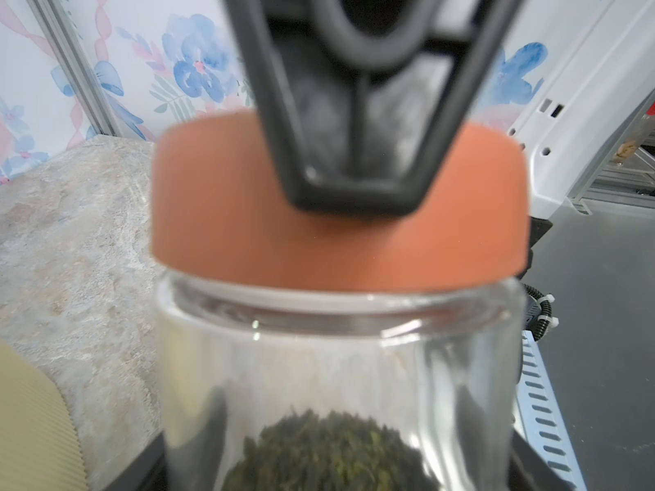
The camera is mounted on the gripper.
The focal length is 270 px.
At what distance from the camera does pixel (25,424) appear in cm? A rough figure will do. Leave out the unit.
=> 16
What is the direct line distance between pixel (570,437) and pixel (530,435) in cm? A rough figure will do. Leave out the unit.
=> 4
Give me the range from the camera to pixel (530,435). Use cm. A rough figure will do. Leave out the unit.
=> 24
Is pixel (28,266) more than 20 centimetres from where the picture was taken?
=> yes
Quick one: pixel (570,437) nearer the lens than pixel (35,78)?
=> yes
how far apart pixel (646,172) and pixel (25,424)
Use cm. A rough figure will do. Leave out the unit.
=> 99
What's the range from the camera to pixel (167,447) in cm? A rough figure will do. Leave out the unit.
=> 7
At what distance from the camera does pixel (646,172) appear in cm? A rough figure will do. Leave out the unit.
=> 58
